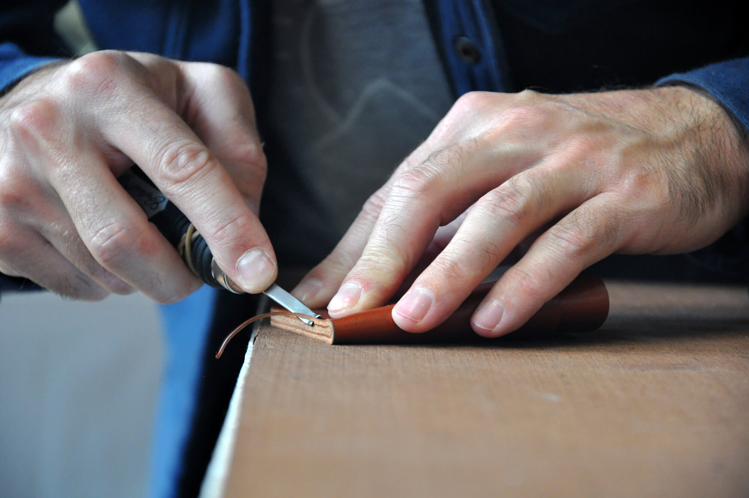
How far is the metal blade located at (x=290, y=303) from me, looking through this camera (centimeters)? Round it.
29cm.
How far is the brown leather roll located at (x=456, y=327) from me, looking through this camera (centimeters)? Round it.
28cm.
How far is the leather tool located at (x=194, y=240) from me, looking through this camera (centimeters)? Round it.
32cm.
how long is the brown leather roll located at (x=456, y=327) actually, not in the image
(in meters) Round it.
0.13m.
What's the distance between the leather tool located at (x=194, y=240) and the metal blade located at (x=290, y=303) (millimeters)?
61mm.
